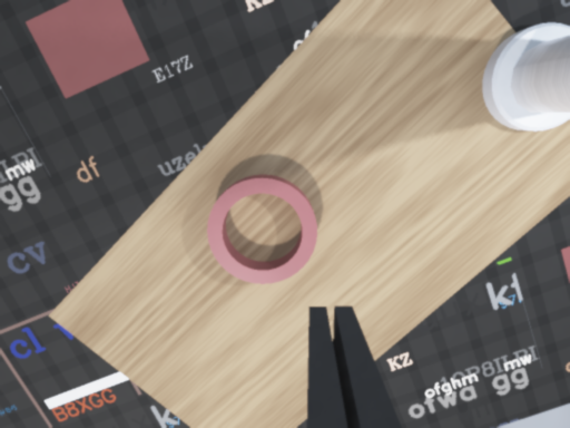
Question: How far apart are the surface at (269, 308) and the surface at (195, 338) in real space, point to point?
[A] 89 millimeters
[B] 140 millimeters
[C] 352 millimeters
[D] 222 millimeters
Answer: [A] 89 millimeters

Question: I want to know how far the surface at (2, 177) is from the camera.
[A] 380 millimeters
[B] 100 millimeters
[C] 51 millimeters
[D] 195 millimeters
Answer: [A] 380 millimeters

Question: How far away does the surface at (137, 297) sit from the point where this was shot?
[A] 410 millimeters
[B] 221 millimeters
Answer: [A] 410 millimeters

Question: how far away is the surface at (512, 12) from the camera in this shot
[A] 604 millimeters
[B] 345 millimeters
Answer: [B] 345 millimeters

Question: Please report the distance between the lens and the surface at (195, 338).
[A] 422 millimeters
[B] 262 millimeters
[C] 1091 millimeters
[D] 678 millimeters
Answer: [A] 422 millimeters

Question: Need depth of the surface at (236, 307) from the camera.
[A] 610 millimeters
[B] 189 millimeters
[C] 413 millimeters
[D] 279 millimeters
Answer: [C] 413 millimeters

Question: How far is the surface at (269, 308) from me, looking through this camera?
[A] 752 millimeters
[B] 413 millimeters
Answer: [B] 413 millimeters

